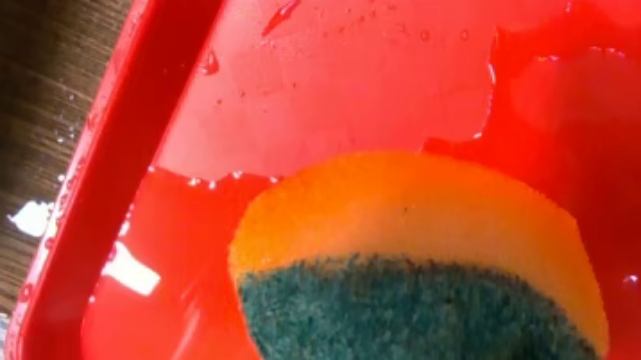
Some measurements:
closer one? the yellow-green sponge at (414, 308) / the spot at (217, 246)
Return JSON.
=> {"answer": "yellow-green sponge at (414, 308)"}
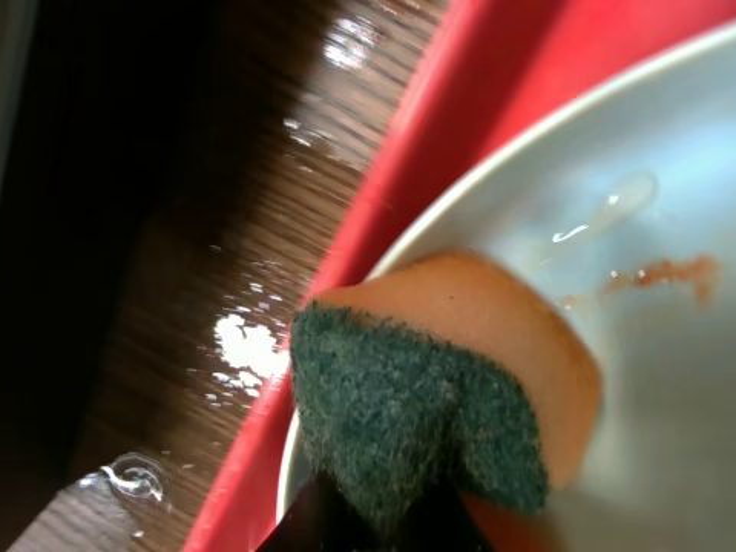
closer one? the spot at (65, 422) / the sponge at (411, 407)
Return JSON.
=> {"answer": "sponge at (411, 407)"}
